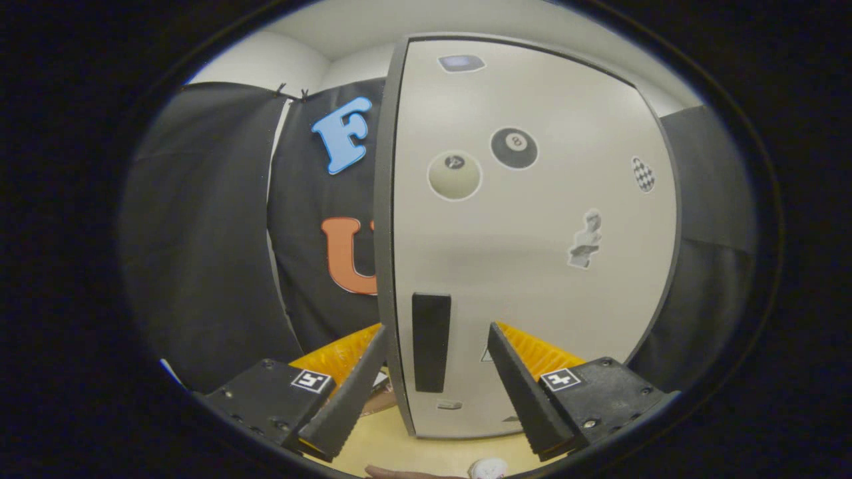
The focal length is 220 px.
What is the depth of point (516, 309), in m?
0.206
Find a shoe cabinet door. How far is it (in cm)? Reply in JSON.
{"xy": [526, 265], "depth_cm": 19.5}
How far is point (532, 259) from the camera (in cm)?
19.4
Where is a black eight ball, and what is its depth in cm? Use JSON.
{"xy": [514, 148], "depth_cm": 17.5}
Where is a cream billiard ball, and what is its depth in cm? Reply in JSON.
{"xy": [454, 175], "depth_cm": 18.7}
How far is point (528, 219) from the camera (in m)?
0.186
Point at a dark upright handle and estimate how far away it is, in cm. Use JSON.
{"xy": [430, 342], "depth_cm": 22.1}
